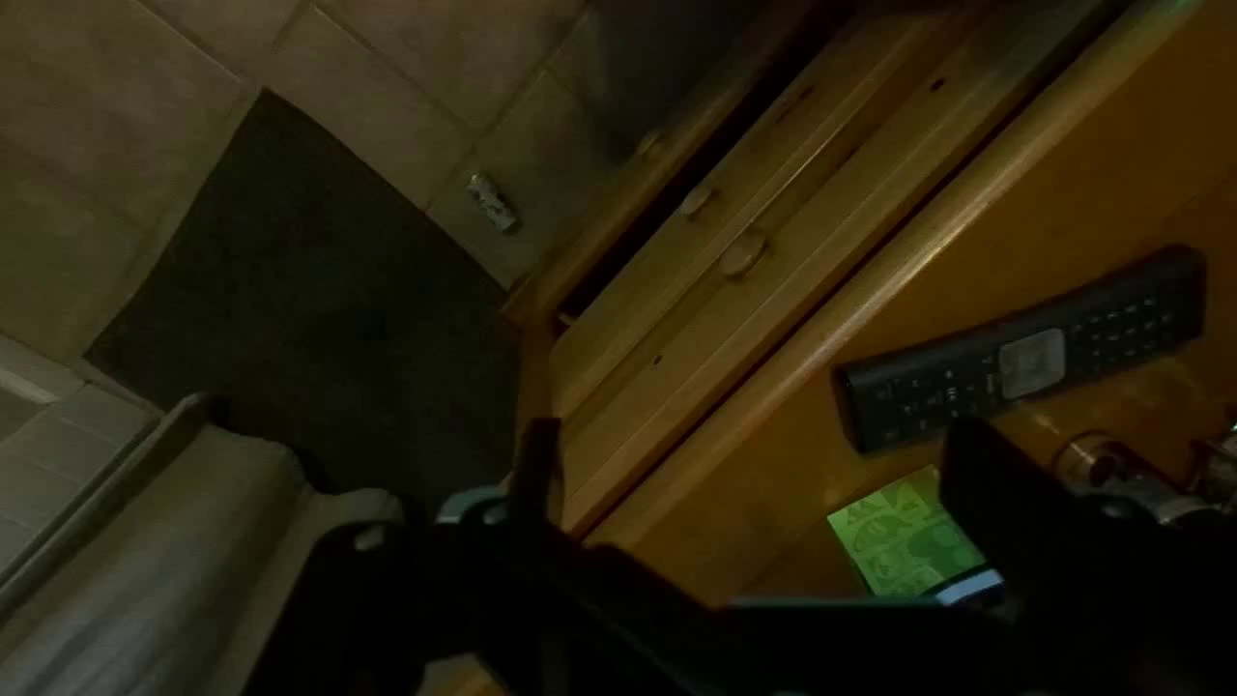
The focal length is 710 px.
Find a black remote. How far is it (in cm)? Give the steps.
Pixel: (1127, 317)
Opposite edges: (1015, 314), (1043, 393)
Span in the image = √((1043 - 1015)² + (393 - 314)²) = 84 px
Actual span ≈ 4.6 cm
Depth = focal length · actual span / span in the image = 710 · 4.6 / 84 = 38.9 cm
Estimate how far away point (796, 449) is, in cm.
40.6
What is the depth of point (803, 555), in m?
0.44
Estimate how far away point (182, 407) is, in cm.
129.3
